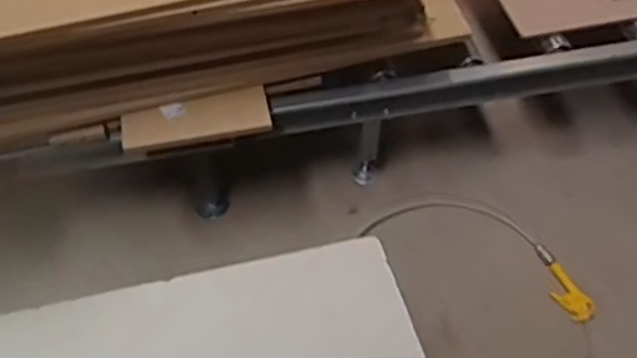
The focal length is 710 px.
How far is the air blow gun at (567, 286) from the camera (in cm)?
147.7
